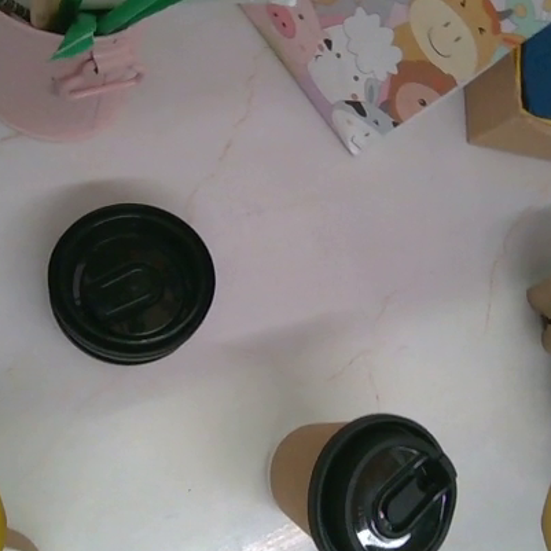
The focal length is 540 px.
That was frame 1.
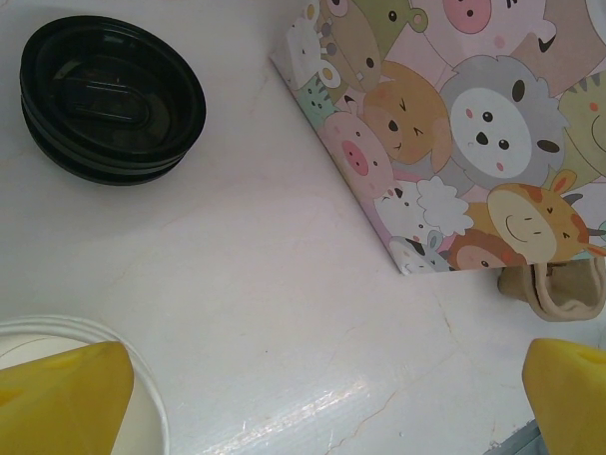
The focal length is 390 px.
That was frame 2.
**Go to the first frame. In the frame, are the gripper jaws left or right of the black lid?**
right

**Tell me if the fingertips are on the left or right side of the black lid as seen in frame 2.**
right

